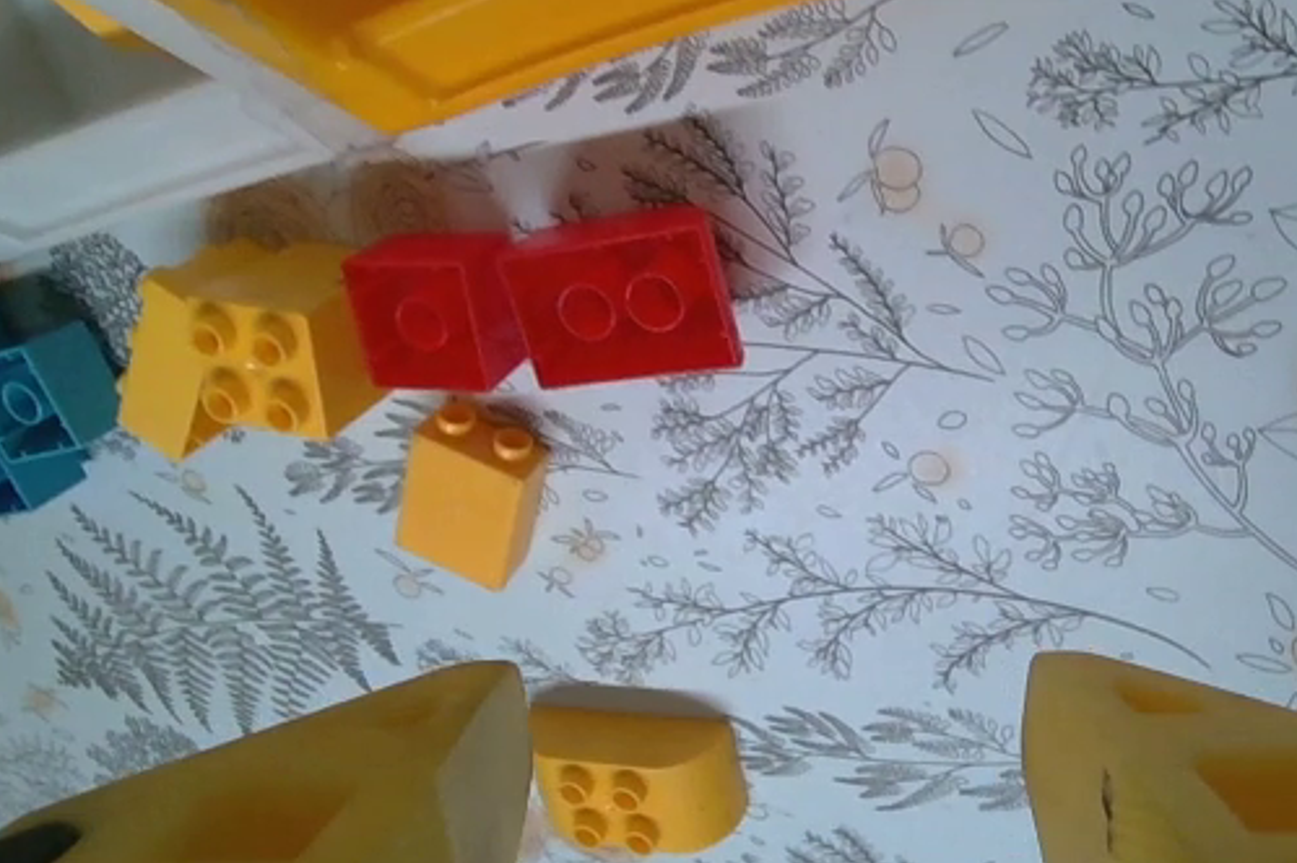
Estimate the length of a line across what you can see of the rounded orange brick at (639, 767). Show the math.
True size ≈ 3.8 cm
Endpoints: (639, 710), (639, 856)
Apparent size = 856 - 710 = 146 px
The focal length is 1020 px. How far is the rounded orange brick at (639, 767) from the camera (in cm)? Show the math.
Depth = focal length × true size / apparent size = 1020 × 3.8 / 146 = 26.5 cm
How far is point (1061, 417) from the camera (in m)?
0.217
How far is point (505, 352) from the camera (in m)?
0.230
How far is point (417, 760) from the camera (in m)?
0.071
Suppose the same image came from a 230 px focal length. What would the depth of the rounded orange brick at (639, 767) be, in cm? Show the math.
Depth = focal length × true size / apparent size = 230 × 3.8 / 146 = 6.0 cm
